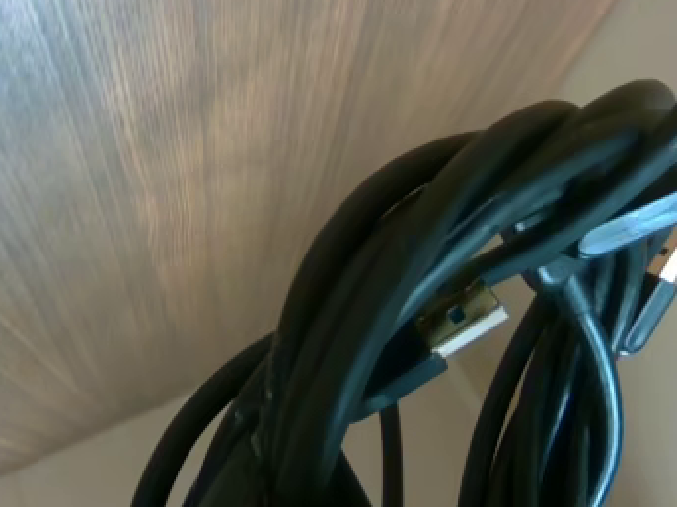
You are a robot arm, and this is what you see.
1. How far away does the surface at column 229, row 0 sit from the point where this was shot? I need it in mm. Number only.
304
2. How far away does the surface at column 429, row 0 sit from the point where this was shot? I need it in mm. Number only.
384
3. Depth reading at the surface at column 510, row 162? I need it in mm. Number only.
109
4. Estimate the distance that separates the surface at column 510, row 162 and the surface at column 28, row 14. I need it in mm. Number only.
229
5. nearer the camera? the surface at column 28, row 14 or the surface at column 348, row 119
surface at column 28, row 14
